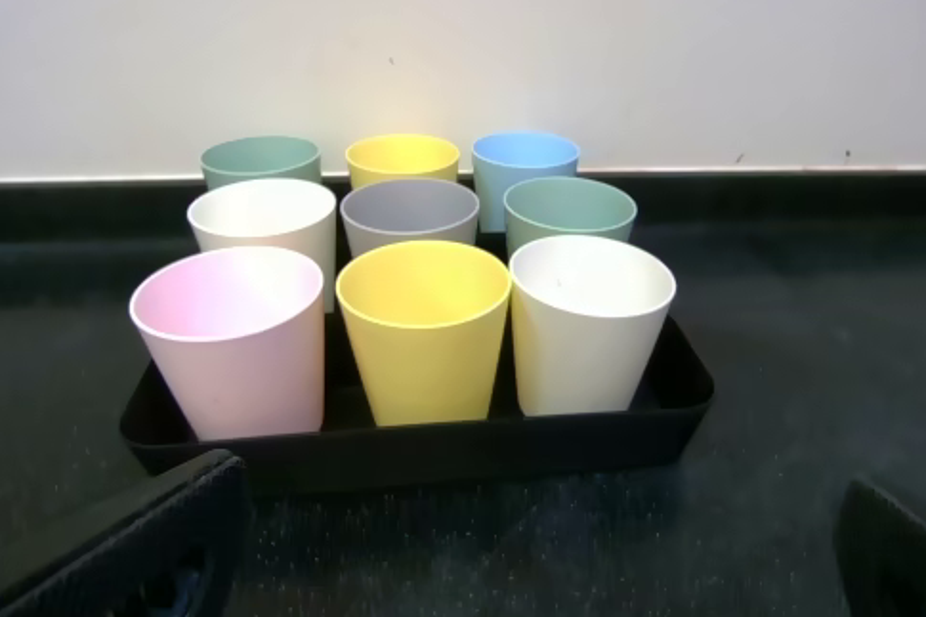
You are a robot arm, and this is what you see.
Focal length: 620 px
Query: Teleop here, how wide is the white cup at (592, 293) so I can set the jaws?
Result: 6.5 cm.
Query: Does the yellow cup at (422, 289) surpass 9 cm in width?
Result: No.
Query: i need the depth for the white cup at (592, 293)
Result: 30.4 cm.
